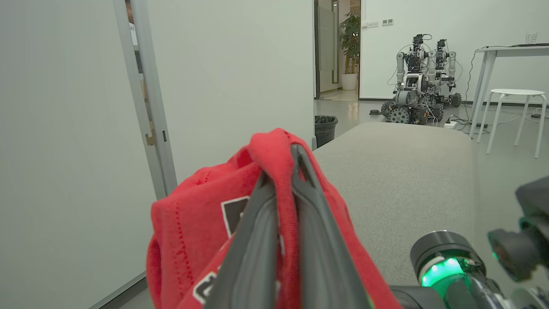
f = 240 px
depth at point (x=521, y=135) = 75.5 inches.
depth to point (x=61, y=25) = 20.1 inches.
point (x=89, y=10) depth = 21.5 inches.
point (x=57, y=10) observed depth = 19.6 inches.
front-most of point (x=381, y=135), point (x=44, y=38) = Point (x=44, y=38).
